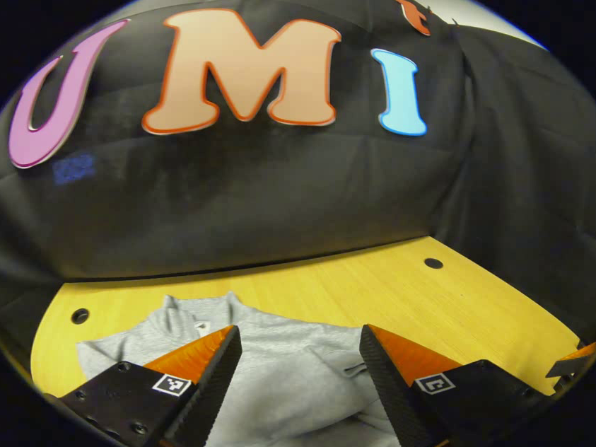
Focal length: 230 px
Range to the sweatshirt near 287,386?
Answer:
19.2 cm.
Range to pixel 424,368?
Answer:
7.1 cm.
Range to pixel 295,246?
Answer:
45.8 cm.
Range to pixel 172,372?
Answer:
6.9 cm.
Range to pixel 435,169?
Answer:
52.9 cm.
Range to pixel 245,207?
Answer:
39.6 cm.
